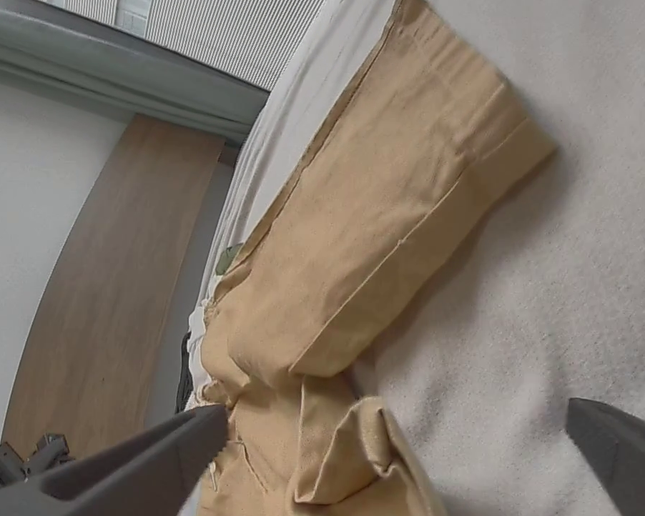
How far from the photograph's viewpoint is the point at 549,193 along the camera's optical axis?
9.1cm

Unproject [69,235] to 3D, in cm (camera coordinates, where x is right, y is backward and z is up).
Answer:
(-83.0, -112.1, 5.8)

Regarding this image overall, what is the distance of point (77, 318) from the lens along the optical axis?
1035 millimetres

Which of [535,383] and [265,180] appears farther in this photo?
[265,180]

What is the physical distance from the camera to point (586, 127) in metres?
0.083

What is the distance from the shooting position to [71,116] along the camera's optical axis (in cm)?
135.3

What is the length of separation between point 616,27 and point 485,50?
70 millimetres

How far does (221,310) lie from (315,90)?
308mm

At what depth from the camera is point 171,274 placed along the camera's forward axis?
1.198m

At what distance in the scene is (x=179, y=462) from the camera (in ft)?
0.260

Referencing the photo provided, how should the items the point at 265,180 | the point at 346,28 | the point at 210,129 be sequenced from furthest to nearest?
1. the point at 210,129
2. the point at 265,180
3. the point at 346,28

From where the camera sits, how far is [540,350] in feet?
0.272

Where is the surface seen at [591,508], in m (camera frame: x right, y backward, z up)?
(0.054, -0.058, -0.056)

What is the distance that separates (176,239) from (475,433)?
1.283 m

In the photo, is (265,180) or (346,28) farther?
(265,180)

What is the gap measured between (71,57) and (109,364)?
1.045 metres

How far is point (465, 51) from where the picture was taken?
0.505 ft

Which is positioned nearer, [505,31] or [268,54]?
[505,31]

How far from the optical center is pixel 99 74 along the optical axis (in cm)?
118.8

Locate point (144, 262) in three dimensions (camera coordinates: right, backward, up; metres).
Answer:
(-0.579, -1.180, -0.021)

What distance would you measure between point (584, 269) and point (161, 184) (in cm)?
142.6

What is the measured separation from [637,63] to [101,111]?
1742mm

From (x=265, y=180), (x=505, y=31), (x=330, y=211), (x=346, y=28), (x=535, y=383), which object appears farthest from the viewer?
(x=265, y=180)
